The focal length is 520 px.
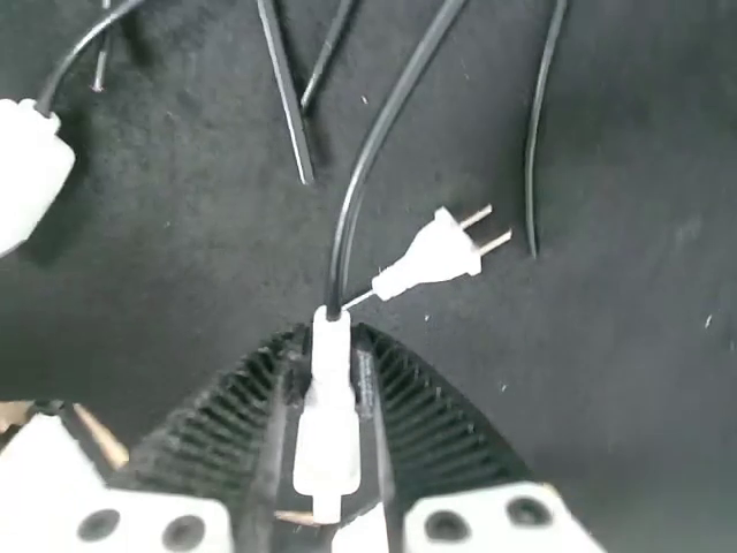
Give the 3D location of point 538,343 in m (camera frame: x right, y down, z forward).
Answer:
(0.071, 0.030, 0.211)

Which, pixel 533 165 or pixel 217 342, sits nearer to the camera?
pixel 533 165

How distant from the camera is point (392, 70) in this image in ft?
0.532

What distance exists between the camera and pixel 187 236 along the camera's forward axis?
193mm

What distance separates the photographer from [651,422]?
0.230 m

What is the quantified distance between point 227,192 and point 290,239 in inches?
1.08

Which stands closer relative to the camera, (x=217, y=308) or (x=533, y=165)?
(x=533, y=165)

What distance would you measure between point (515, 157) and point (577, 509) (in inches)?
7.31

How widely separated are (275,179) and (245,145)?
0.58 inches

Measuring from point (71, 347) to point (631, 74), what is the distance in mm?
232

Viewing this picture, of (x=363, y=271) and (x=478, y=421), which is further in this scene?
(x=363, y=271)

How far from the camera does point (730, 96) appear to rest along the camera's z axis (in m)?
0.162

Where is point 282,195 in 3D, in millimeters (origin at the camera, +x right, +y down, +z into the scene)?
(-28, -26, 184)

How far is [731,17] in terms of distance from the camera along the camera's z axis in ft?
0.497

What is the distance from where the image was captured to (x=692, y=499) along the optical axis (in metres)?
0.252

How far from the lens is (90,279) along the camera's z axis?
204 millimetres

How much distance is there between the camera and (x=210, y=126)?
0.173m
